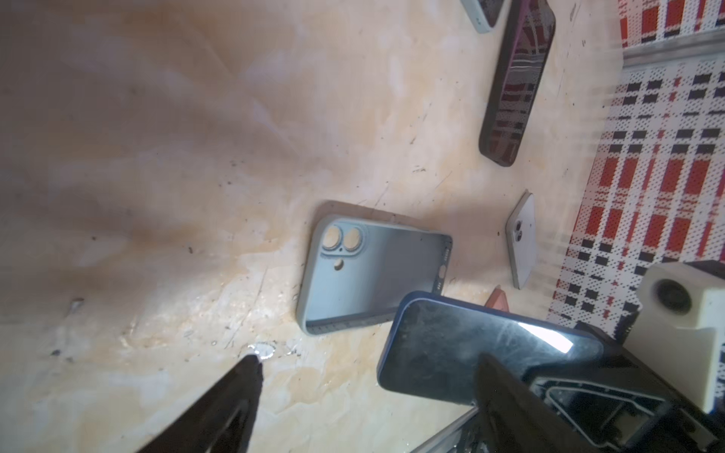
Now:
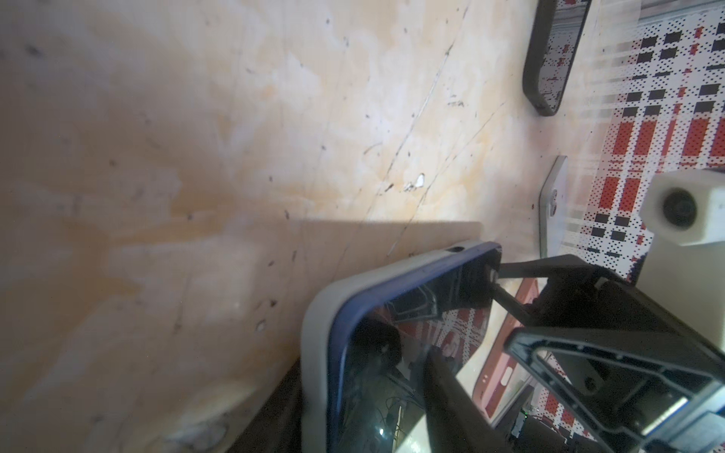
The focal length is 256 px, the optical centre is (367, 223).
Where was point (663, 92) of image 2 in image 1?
[644, 133]
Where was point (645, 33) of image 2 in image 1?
[630, 79]
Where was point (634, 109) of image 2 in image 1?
[619, 146]
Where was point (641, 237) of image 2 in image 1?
[622, 263]
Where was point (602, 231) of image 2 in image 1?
[587, 256]
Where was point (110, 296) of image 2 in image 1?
[238, 274]
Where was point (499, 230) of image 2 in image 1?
[462, 251]
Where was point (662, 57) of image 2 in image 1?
[644, 101]
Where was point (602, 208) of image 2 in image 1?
[588, 234]
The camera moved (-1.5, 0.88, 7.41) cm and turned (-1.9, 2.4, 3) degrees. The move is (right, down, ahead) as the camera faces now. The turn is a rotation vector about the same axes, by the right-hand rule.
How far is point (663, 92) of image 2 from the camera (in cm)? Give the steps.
Same point in image 1: (644, 133)
Lens distortion: small
Corrected for the turn = (644, 133) rotated by (1.9, -2.4, -3) degrees = (620, 114)
Parallax in x = 620 - 663 = -43 px
Pixels from centre = 620 - 367 = 253 px
Depth = (focal length * move right - pixels from centre * move ahead) / parallax = (256 * (-1.5) - 253 * 7.41) / (-43) = (-384 - 1874.73) / (-43) = -2258.73 / (-43) = 52.5 cm
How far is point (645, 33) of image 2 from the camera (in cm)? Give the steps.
Same point in image 1: (630, 79)
Lens distortion: small, but non-square pixels can throw off triangulation
Depth ~ 55.4 cm
